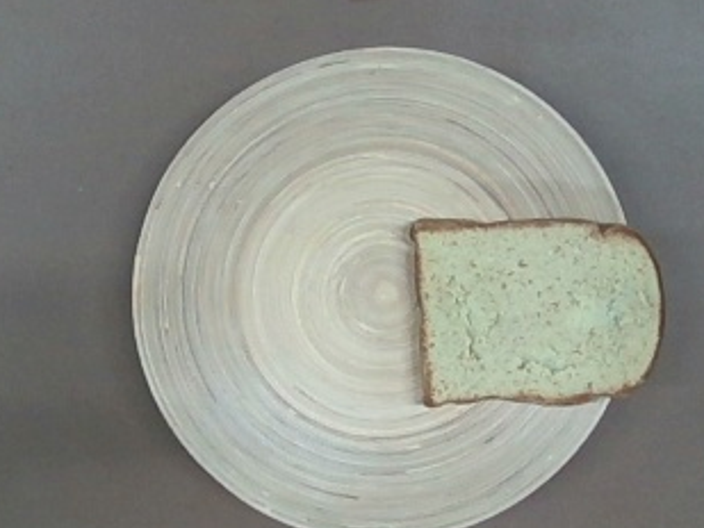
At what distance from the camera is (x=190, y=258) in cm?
53.8

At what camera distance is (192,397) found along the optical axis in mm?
545

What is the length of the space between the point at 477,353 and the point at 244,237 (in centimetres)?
15.9

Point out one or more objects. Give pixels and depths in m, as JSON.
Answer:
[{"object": "plate", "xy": [265, 308], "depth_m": 0.556}, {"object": "bread", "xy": [536, 312], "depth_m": 0.522}]

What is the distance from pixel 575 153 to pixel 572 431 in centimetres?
17.0

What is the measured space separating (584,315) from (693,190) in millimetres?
117

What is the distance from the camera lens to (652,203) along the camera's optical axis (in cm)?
55.8

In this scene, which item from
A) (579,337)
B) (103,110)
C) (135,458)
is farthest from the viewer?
(135,458)

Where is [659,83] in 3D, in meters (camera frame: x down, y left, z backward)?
(-0.111, -0.189, -0.546)

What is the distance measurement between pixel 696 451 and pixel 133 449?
0.372 m

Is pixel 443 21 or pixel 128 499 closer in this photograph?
pixel 443 21

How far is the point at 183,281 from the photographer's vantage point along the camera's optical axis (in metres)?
0.539

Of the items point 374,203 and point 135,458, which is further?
point 135,458

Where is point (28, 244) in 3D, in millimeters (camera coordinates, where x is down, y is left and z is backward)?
(-12, 208, -563)

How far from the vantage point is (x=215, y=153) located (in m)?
0.524

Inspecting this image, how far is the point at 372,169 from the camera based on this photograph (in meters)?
0.541

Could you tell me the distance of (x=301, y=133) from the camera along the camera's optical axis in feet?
1.730

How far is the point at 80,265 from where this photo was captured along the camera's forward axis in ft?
1.858
